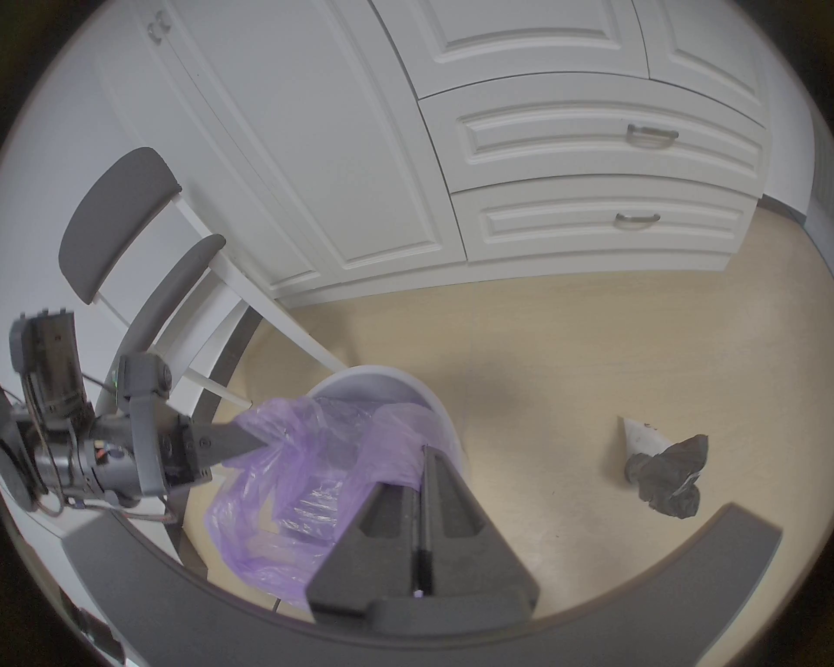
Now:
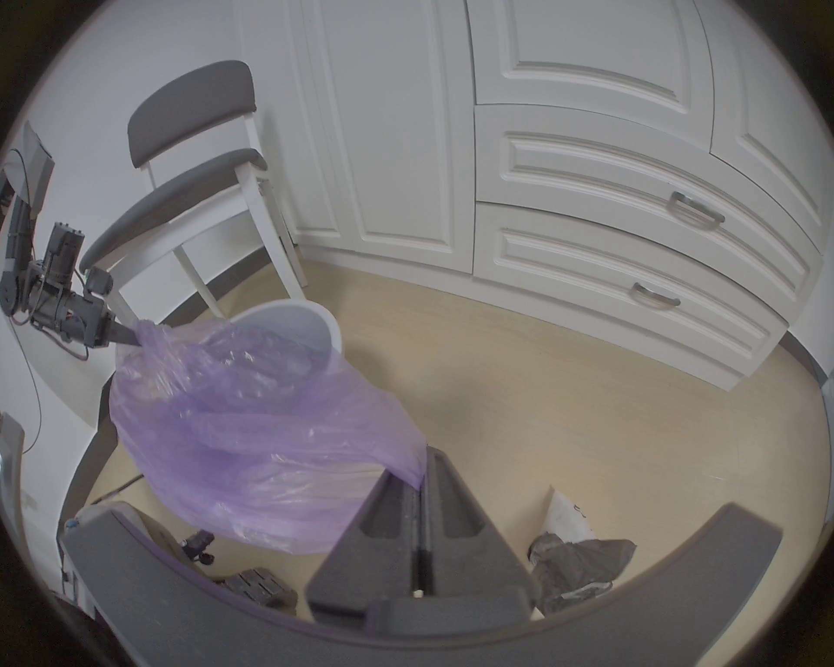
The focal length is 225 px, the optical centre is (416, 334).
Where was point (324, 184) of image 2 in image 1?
[283, 232]
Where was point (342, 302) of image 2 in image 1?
[354, 335]
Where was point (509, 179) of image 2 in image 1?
[475, 162]
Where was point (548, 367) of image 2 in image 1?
[569, 316]
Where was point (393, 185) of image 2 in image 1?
[359, 207]
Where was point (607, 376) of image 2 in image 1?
[620, 302]
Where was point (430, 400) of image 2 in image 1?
[487, 390]
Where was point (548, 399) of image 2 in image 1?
[583, 344]
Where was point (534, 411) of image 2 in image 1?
[576, 359]
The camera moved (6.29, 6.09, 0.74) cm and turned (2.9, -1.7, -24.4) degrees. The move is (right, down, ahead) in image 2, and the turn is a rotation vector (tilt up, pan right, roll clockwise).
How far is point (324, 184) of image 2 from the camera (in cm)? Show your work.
Same point in image 1: (283, 232)
Lens distortion: too large to triangulate
Depth ≈ 56.7 cm
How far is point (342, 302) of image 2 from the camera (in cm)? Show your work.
Same point in image 1: (354, 335)
Lens distortion: small
Corrected for the turn = (354, 335) rotated by (-2.9, 1.7, 24.4) degrees = (364, 322)
Shift in x = 364 - 342 = 22 px
Pixels from centre = 364 - 416 = -52 px
Depth = (focal length * move right - pixels from centre * move ahead) / shift = (225 * 6.29 - (-52) * 0.74) / 22 = (1415.25 - (-38.48)) / 22 = 1453.73 / 22 = 66.1 cm
